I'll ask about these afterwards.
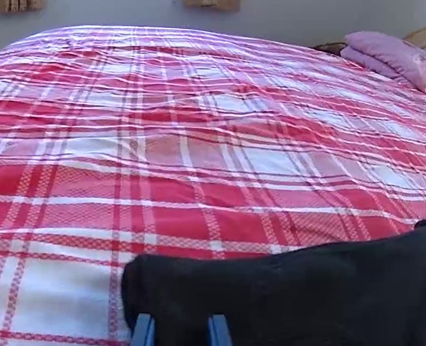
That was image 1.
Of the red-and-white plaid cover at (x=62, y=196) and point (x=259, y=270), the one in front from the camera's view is point (x=259, y=270).
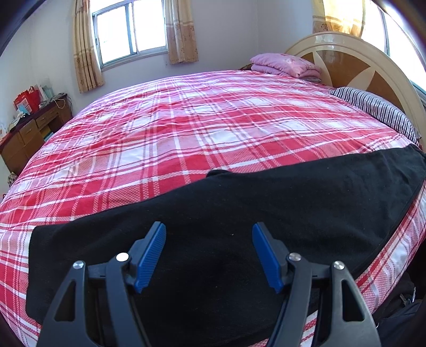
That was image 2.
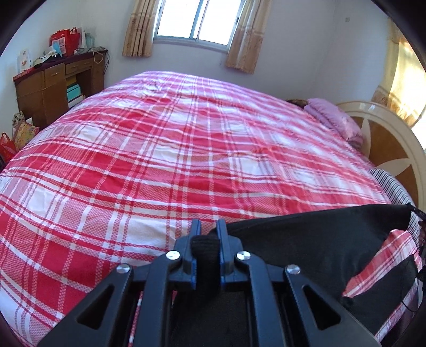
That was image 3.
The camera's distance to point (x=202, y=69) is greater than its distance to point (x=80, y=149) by 1451 millimetres.
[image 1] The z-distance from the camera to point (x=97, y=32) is 1026 millimetres.
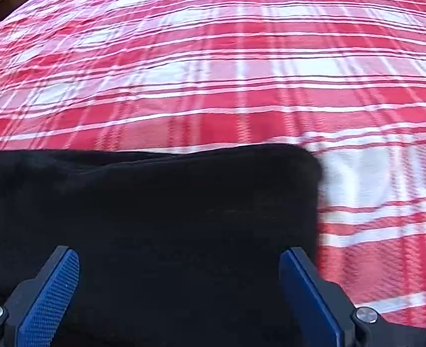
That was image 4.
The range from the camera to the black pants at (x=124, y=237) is 175 millimetres.
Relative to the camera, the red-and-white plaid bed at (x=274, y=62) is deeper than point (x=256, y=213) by 150 millimetres.
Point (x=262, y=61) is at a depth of 316 millimetres.
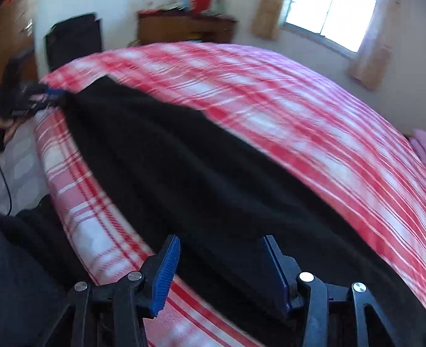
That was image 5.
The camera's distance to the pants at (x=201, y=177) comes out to 206 millimetres.
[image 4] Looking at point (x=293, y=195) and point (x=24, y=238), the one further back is point (x=24, y=238).
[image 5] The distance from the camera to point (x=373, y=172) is 312 millimetres.
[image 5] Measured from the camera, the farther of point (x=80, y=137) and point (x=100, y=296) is point (x=80, y=137).
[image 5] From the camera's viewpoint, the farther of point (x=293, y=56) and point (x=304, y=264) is point (x=293, y=56).
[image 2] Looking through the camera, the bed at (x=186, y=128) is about 308 millimetres away.
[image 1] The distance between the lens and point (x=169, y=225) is 194 millimetres.
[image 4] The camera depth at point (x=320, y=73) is 283 millimetres.
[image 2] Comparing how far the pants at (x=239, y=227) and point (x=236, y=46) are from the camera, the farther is point (x=236, y=46).
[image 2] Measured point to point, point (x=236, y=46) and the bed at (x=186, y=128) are 2263 millimetres apart.
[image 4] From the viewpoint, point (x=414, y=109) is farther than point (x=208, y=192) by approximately 41 millimetres.
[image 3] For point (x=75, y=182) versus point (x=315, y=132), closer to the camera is point (x=75, y=182).
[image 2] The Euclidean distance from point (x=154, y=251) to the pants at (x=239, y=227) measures 78 millimetres.
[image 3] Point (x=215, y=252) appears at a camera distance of 82 millimetres.
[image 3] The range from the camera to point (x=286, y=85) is 1765 millimetres.
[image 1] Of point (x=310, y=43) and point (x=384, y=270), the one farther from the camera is point (x=310, y=43).
